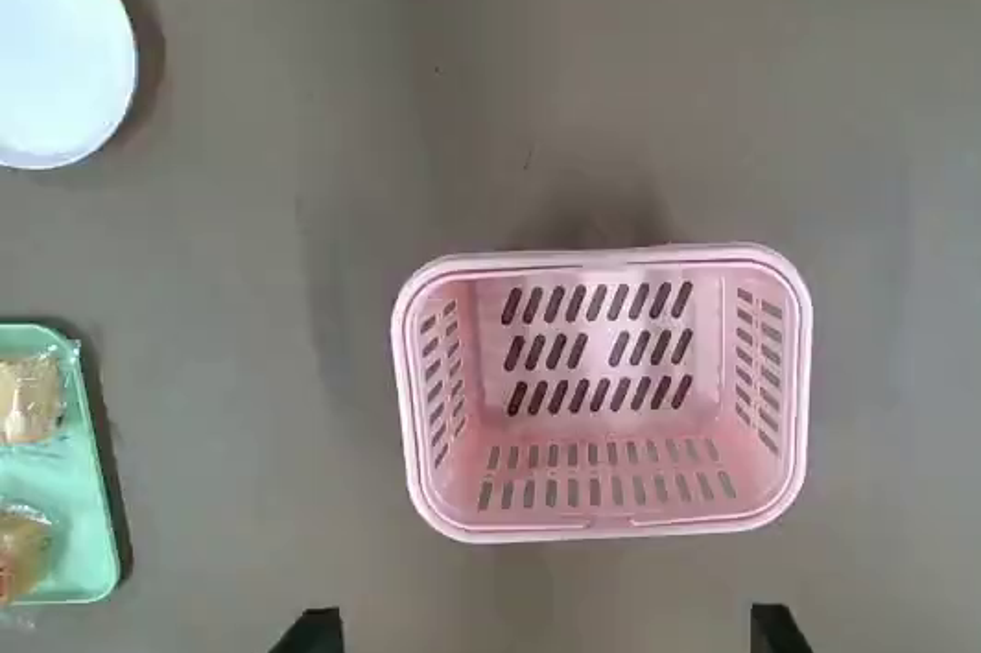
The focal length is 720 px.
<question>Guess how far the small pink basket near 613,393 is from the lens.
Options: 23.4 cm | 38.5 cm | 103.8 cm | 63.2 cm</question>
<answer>63.2 cm</answer>
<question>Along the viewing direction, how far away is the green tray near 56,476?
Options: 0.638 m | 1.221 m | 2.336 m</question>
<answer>0.638 m</answer>
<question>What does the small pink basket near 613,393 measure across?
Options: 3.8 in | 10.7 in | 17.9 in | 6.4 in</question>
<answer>10.7 in</answer>
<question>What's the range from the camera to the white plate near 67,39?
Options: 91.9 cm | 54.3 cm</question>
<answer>54.3 cm</answer>
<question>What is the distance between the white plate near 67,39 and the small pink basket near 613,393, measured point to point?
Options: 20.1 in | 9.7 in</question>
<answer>20.1 in</answer>
